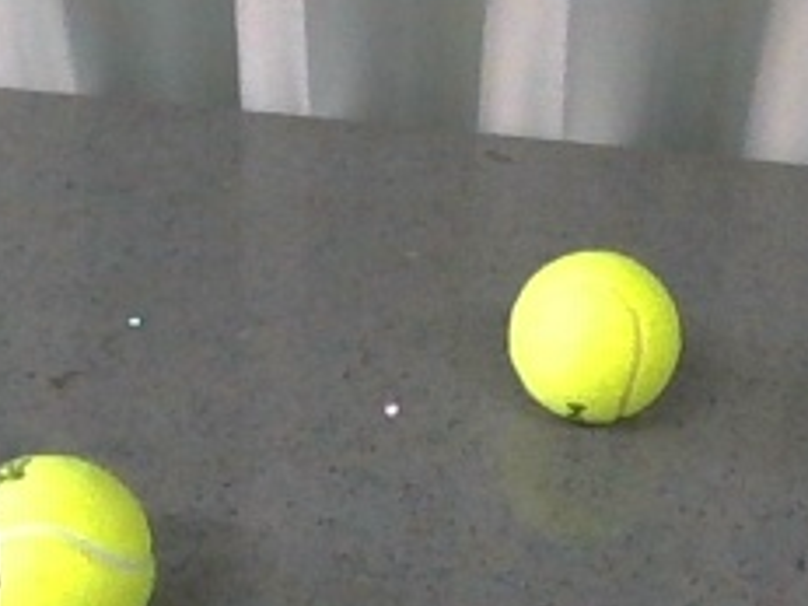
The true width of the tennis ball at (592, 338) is 6.6 centimeters.
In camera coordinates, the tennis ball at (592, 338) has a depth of 52.5 centimeters.
